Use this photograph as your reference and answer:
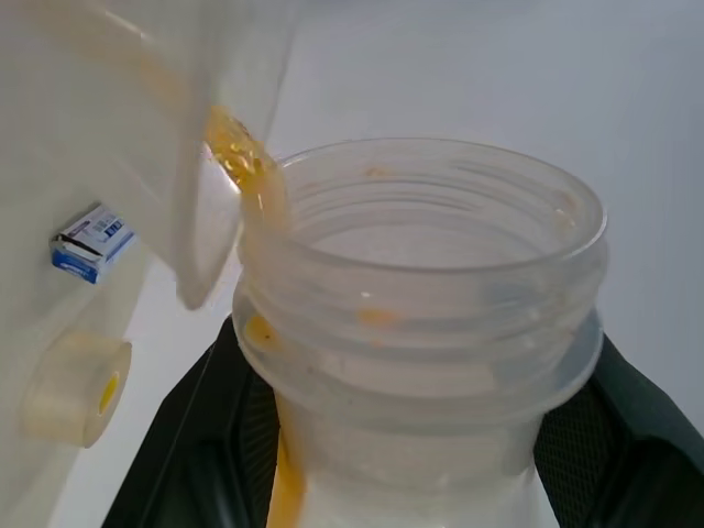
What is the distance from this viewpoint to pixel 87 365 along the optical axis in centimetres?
40.2

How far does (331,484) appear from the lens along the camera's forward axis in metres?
0.08

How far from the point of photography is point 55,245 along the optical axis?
1.083 feet

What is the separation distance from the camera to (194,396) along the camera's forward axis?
0.07m

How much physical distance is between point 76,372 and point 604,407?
44.4 centimetres

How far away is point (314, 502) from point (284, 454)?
12mm

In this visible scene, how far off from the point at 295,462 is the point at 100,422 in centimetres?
44.1

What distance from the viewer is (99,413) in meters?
0.42

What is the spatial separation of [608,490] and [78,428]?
446 mm

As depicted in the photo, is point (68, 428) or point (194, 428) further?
point (68, 428)

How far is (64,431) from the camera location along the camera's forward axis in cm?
38.8

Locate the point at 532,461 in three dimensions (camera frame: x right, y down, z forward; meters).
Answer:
(0.034, 0.036, 0.079)

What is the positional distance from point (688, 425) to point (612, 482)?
0.54 inches

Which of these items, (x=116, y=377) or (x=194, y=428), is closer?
(x=194, y=428)

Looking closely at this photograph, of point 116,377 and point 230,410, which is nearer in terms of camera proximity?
point 230,410

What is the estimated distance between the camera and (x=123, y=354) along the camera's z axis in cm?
44.2

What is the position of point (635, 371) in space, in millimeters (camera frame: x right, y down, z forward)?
(47, 17, 70)

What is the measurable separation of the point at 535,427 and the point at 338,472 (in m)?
0.03

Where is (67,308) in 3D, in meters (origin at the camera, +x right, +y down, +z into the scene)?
(-0.259, 0.042, 0.400)

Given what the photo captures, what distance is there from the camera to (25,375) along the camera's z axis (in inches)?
14.27

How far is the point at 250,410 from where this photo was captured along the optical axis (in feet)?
0.21
